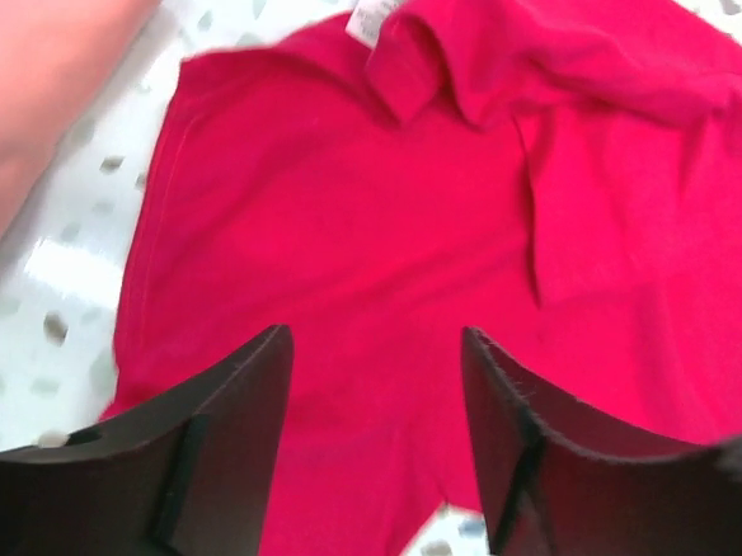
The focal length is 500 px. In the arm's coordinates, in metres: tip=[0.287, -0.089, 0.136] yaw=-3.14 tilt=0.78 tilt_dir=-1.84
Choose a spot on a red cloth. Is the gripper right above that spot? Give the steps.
Red cloth: pixel (553, 165)
Spot straight below the gripper: (325, 280)
Gap right in the picture: about 0.132 m
Gap up in the picture: about 0.064 m
Picture right, in the arm's axes = (cos(yaw), sin(yaw)) = (cos(-3.14), sin(-3.14)) = (-1.000, -0.002)
Picture up, in the arm's axes = (-sin(yaw), cos(yaw)) = (0.002, -1.000)
Move = gap right * picture right + gap up * picture up = 0.132 * (-1.000, -0.002) + 0.064 * (0.002, -1.000) = (-0.132, -0.064) m
Goal = tip + move = (0.287, -0.089) + (-0.132, -0.064) = (0.155, -0.153) m
Length of the move = sqrt((-0.132)^2 + (-0.064)^2) = 0.147 m
Lined up (within 0.02 m)? 0.147 >= 0.02, so no
